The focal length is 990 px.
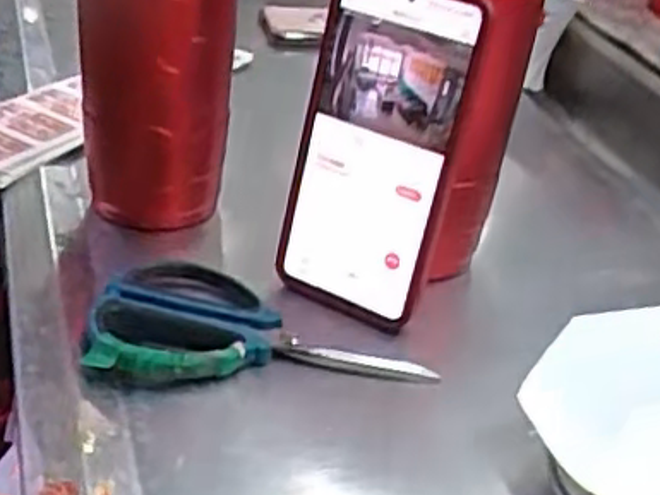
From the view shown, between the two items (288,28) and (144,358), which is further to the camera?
(288,28)

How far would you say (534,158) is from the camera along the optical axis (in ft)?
3.117

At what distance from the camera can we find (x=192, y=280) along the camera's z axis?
506 mm

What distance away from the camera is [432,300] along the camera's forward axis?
0.539 m

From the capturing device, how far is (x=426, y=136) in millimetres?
477

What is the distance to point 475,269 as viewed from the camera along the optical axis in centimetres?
57.6

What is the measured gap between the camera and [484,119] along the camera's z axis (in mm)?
495

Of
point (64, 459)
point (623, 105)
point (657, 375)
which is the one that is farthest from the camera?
point (623, 105)

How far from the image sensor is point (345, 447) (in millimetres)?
428

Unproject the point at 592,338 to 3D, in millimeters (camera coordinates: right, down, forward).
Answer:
(122, 42, 458)

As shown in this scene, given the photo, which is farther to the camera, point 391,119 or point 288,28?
point 288,28

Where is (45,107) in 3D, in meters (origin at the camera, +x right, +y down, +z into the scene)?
(-0.193, -0.095, 0.672)

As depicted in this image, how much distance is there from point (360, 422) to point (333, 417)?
0.042 feet

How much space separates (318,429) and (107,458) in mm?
94

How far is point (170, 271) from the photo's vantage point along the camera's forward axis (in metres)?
0.513

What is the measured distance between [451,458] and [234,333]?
0.123m

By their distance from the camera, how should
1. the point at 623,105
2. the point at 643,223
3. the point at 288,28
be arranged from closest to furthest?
1. the point at 643,223
2. the point at 623,105
3. the point at 288,28

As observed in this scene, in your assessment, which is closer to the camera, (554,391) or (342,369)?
(554,391)

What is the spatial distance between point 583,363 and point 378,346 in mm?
103

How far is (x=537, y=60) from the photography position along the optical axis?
87.7cm

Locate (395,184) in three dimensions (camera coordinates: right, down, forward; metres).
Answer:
(0.032, -0.031, 0.490)

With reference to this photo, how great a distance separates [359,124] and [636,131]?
397 millimetres

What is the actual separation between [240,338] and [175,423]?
0.187 feet
